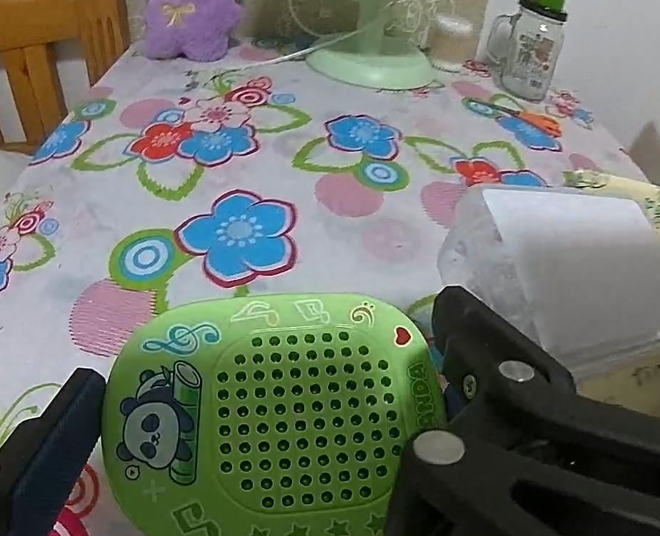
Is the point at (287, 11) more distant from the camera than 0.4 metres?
yes
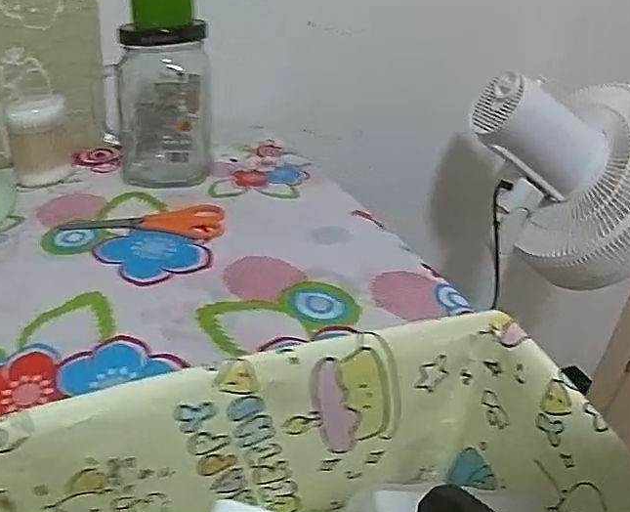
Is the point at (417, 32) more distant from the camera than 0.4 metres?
yes
